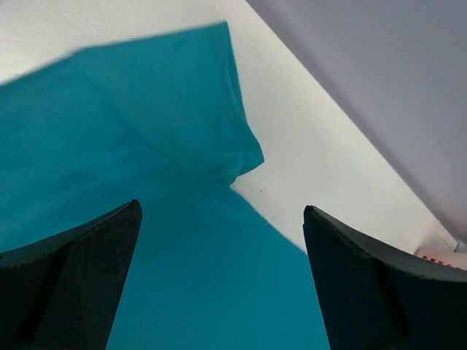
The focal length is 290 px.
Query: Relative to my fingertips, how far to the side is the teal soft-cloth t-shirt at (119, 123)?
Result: Looks like 9 centimetres left.
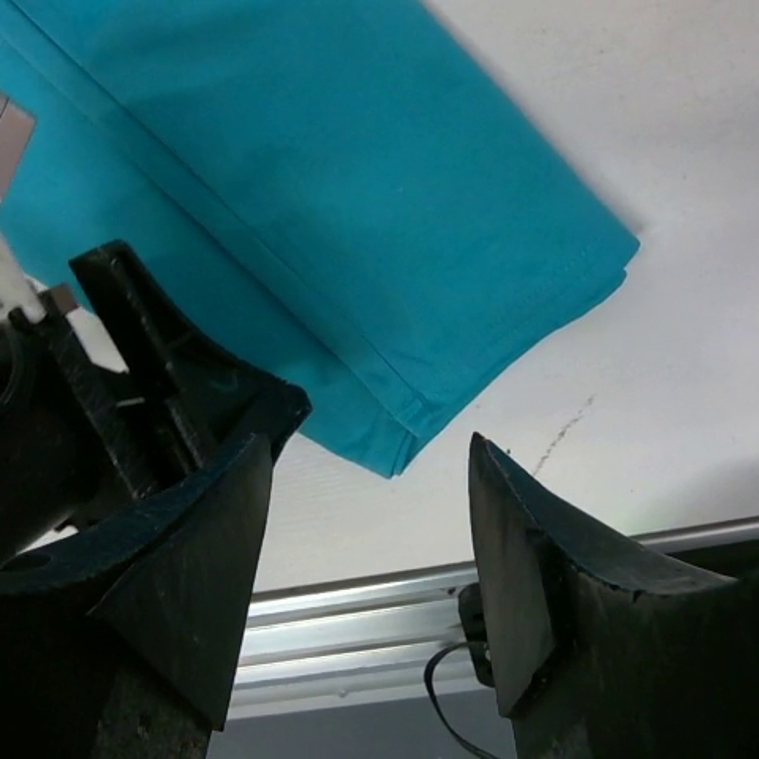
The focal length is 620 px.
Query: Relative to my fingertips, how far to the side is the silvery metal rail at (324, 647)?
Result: Looks like 3 centimetres left.
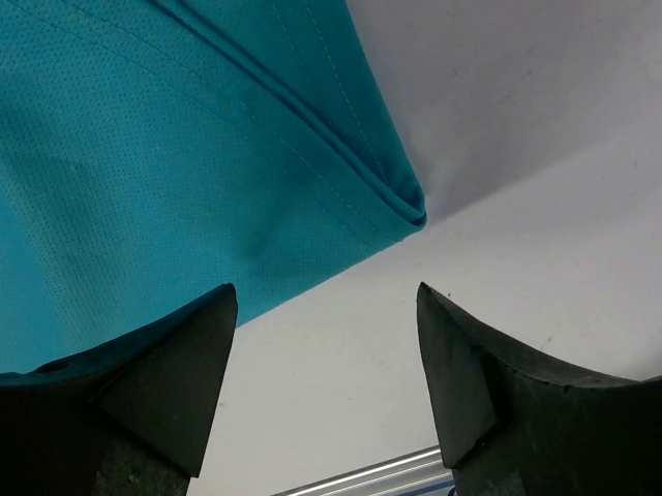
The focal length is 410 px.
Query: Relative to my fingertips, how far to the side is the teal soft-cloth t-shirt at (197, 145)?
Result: Looks like 4 centimetres left.
